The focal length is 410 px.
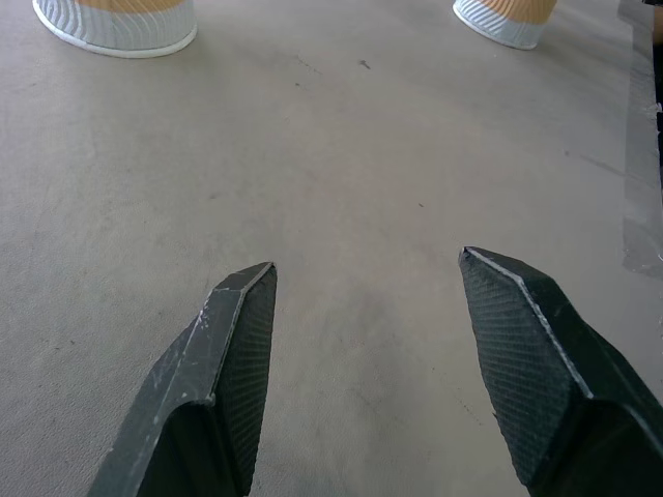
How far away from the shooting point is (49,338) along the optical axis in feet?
0.35

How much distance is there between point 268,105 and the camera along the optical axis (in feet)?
0.61

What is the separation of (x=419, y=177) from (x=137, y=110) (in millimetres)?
122

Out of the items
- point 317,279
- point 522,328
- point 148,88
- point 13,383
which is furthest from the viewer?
point 148,88

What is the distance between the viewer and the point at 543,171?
0.701ft

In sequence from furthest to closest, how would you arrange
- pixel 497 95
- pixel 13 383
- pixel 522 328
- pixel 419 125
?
pixel 497 95
pixel 419 125
pixel 13 383
pixel 522 328

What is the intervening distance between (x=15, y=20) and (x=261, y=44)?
0.362 feet

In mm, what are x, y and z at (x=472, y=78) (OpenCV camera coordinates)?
(89, -109, 257)

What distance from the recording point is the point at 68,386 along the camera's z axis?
101mm

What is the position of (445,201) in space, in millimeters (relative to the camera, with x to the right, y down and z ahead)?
(49, -21, 178)

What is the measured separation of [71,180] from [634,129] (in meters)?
0.33

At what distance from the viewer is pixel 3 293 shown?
0.359 ft

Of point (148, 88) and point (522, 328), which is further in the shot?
point (148, 88)

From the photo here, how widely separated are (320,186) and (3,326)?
0.361 ft

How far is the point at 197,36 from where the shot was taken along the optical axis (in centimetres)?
20.7

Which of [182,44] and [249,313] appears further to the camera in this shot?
[182,44]

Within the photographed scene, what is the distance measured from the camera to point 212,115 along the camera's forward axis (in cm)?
17.4

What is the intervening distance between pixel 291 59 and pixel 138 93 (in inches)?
3.22

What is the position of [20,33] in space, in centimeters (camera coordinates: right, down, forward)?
(-13.6, -9.5, 17.6)

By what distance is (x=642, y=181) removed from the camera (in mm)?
236

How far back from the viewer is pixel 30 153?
13.8 centimetres

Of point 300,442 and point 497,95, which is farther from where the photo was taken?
point 497,95

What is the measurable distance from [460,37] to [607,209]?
16.4 cm
